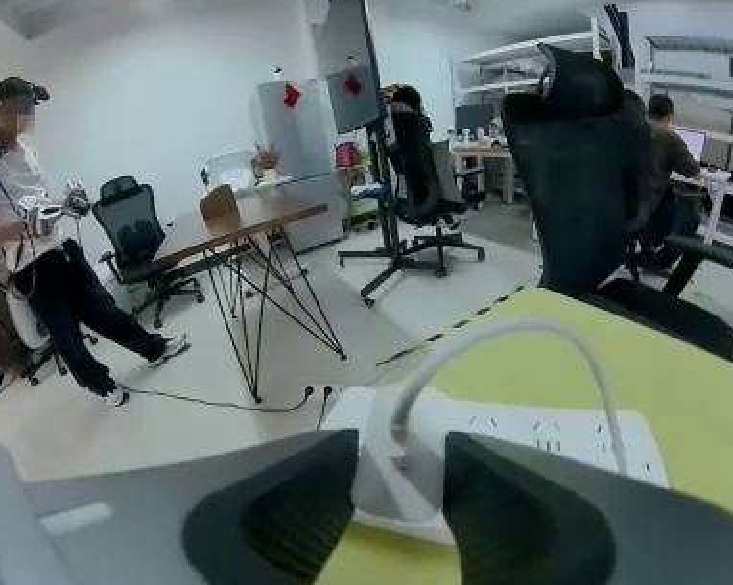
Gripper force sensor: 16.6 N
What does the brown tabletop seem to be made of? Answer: It seems to be made of wood.
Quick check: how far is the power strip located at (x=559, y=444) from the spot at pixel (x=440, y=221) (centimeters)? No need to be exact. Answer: 207cm
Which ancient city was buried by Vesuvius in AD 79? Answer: Pompeii
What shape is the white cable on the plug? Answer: It curves up and over in an arch.
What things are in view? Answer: There are office chairs, tables, a white power strip, a screen on a stand, shelves, a fridge-like cabinet and two people.
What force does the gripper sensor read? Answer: 16.6 N
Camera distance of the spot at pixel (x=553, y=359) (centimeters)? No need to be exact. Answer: 23cm
